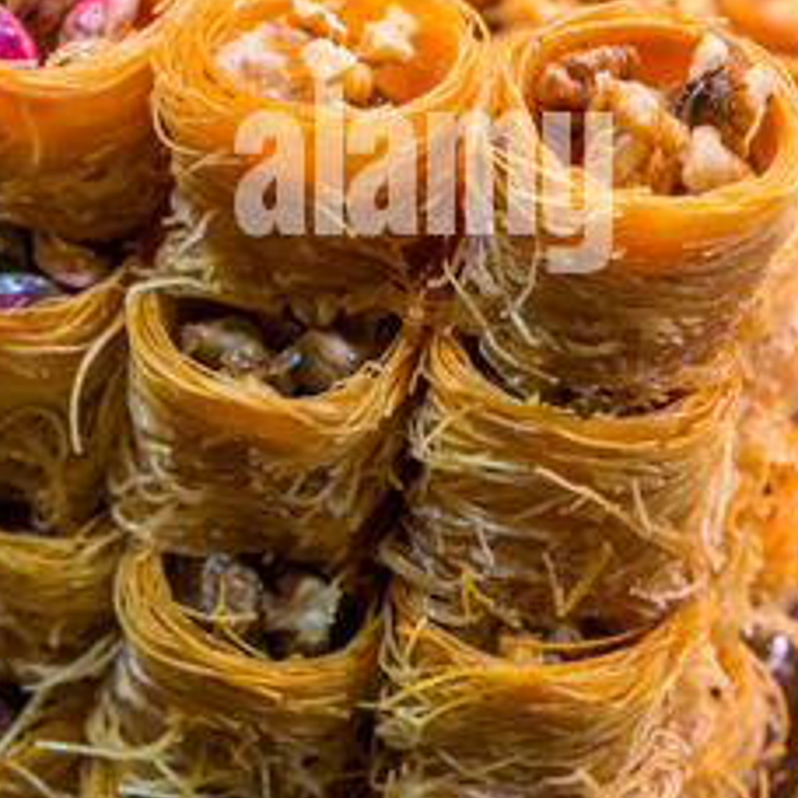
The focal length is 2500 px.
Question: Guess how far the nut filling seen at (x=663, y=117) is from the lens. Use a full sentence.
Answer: The nut filling seen at (x=663, y=117) has a depth from the camera of 14 inches.

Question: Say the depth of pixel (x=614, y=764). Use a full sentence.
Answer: Pixel (x=614, y=764) sits 15 inches from the camera.

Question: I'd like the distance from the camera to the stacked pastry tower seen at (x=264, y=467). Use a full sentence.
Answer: The image puts the stacked pastry tower seen at (x=264, y=467) at a depth of 15 inches.

